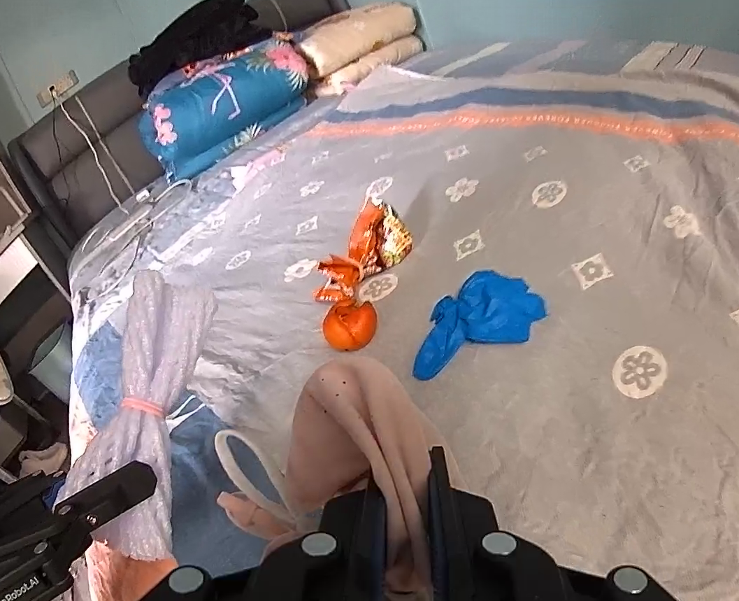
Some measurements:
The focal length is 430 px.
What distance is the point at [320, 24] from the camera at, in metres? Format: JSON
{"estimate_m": 1.672}

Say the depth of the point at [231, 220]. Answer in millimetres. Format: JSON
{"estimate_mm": 849}

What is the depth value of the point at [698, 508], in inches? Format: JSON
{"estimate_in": 7.1}

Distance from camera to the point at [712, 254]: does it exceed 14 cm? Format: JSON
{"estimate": true}

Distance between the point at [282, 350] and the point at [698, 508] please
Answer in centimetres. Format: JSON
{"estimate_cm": 42.0}

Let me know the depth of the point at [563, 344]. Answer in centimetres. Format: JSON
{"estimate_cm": 32.6}

